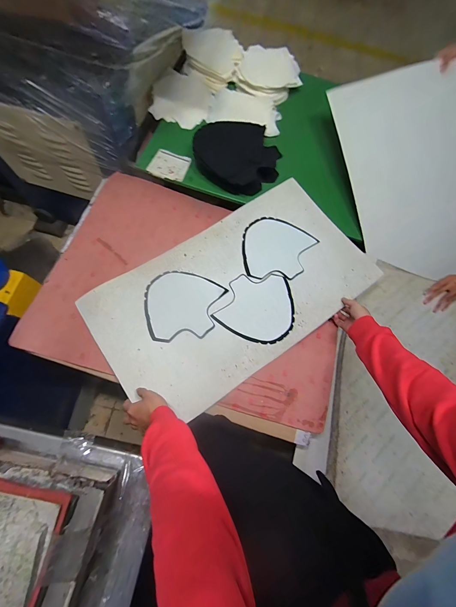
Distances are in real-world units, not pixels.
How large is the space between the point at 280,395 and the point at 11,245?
147.6cm

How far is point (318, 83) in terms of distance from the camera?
0.93m

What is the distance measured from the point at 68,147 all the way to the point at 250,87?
643 millimetres

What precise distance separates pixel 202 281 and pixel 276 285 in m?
0.20

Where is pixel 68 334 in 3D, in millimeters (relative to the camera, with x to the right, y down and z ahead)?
(-391, 76, 634)

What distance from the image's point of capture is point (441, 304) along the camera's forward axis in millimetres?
817

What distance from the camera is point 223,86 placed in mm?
893

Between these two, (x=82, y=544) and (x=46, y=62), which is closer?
(x=82, y=544)

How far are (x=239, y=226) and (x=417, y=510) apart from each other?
0.91m

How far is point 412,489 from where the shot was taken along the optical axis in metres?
0.70

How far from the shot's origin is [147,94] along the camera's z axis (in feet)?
2.72

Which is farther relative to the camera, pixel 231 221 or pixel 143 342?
pixel 231 221

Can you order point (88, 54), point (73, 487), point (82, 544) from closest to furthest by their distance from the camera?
point (82, 544)
point (73, 487)
point (88, 54)

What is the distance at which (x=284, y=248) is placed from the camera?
737 mm

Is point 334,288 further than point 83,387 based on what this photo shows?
No

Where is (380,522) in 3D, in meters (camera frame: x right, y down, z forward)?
(0.402, 0.576, 0.679)

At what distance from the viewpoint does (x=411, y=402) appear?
0.40 m

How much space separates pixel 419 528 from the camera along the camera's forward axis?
673mm

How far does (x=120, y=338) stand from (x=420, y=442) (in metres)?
0.60

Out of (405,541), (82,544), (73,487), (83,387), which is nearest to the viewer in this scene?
(82,544)

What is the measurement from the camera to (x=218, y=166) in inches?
29.14

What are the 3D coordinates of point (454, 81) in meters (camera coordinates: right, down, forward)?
(0.666, -0.655, 0.760)

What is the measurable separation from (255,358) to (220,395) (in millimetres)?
124
